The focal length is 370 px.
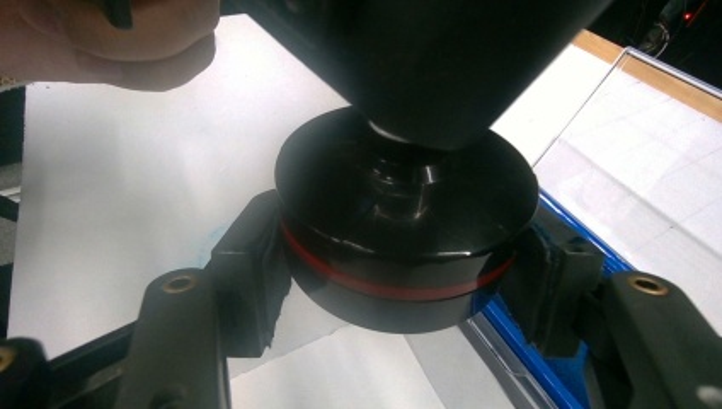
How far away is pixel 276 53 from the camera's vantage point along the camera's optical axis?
0.339 metres

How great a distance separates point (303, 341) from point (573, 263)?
12.7 cm

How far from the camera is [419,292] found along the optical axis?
0.074 metres

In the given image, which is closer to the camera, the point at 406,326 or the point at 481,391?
the point at 406,326

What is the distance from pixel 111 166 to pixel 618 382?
26.9 centimetres

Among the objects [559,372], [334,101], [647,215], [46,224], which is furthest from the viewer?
[334,101]

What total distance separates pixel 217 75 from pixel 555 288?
0.310 m

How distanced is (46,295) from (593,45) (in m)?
0.530

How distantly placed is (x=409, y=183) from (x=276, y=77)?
267 mm

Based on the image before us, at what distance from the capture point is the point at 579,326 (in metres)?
0.073

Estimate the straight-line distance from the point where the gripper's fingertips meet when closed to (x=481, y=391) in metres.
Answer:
0.095

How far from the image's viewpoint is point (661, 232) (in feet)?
0.732

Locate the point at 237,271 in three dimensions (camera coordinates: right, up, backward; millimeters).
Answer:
(-23, -13, -70)

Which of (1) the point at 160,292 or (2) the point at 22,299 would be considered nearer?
(1) the point at 160,292

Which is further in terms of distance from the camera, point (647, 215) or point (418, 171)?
point (647, 215)

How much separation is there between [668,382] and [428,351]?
127mm

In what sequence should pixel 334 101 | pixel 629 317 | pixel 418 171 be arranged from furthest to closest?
1. pixel 334 101
2. pixel 418 171
3. pixel 629 317

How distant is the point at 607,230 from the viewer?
22.2 centimetres

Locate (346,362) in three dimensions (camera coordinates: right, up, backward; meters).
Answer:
(-0.006, -0.069, -0.161)

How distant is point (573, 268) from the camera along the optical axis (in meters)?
0.071

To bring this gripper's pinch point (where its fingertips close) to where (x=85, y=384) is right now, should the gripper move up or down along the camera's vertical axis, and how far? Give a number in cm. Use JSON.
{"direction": "down", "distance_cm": 2.3}

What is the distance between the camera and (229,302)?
71mm

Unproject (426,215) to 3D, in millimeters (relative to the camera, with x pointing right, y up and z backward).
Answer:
(13, -2, -75)

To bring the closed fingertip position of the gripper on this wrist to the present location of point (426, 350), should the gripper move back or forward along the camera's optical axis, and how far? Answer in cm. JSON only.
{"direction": "forward", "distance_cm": 5.5}

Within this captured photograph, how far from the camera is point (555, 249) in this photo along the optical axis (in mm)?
73

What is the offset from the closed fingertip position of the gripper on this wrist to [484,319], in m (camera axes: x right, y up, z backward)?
(0.047, -0.045, -0.054)

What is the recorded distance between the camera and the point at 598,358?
0.222 ft
